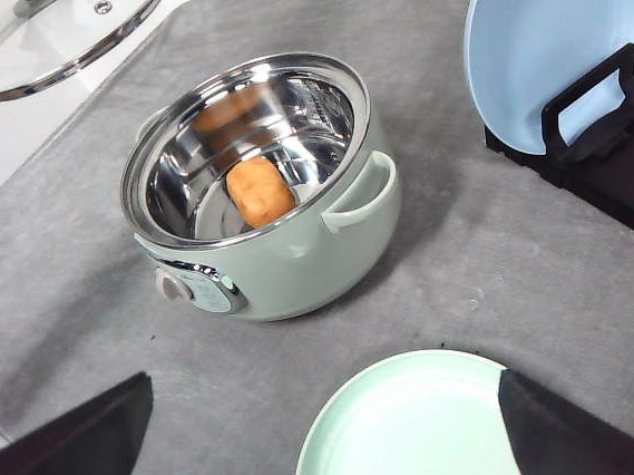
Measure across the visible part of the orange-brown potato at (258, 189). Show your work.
Actual span: about 4.9 cm
Edges: (235, 203), (281, 177)
Span in pixels = sqrt((281 - 235)^2 + (203 - 177)^2) = 53 px
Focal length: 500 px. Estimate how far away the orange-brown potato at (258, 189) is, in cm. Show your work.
Depth = focal length * actual span / span in pixels = 500 * 4.9 / 53 = 46.2 cm
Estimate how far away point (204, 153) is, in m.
0.525
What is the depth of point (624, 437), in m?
0.091
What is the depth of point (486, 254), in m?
0.455
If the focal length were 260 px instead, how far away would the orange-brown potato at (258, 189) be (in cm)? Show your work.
Depth = focal length * actual span / span in pixels = 260 * 4.9 / 53 = 24.0 cm
